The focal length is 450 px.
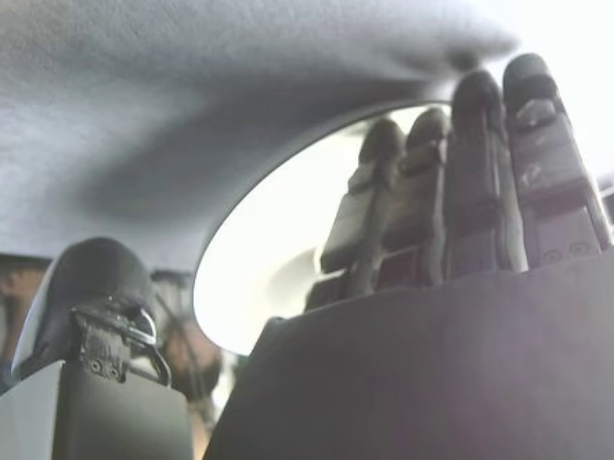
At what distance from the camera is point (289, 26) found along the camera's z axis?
0.420 feet

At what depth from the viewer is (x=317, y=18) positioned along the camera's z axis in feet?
0.412

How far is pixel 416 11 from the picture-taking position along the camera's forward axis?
0.129 m

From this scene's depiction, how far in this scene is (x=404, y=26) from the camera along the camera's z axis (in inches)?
5.33

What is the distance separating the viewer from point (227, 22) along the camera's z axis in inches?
4.84

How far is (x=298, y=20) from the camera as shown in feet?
0.411

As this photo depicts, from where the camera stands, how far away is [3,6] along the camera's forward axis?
106mm

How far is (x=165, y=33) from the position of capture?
0.407ft

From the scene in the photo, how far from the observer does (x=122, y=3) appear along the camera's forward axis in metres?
0.111
